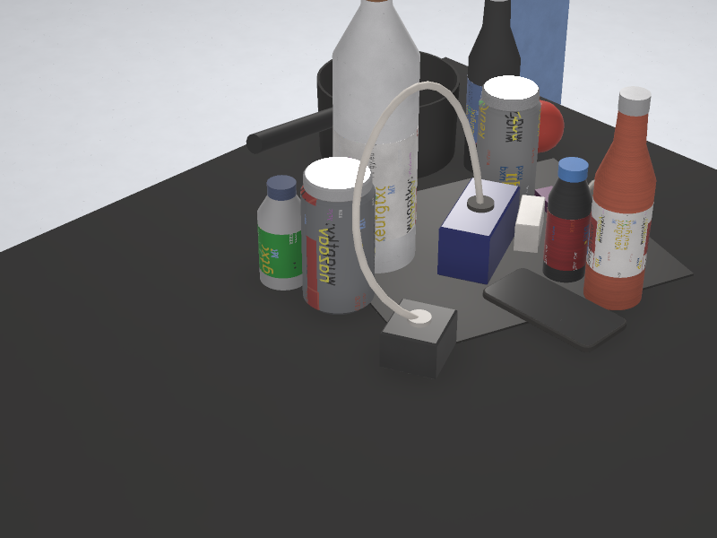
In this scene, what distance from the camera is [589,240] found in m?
1.492

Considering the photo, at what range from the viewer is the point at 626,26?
4.127 m

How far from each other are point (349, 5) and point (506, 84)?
270.4 cm

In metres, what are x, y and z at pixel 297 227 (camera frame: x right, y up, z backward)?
(-0.063, 0.043, -1.504)

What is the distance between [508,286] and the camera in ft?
5.008

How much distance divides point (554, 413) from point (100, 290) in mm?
496

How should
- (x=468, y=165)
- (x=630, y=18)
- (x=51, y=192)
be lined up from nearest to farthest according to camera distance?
(x=468, y=165)
(x=51, y=192)
(x=630, y=18)

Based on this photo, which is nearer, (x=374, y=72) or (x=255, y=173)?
(x=374, y=72)

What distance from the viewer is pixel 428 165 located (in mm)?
1736

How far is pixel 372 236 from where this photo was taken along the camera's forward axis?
1.466 m

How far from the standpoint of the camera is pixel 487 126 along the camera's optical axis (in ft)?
5.260

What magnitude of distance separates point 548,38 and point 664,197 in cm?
182.8

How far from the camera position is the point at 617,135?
55.98 inches

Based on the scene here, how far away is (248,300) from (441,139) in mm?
349

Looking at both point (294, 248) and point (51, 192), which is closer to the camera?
point (294, 248)

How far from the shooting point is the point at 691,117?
3666 mm

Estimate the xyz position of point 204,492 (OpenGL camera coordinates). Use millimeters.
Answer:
(-133, -194, -1277)
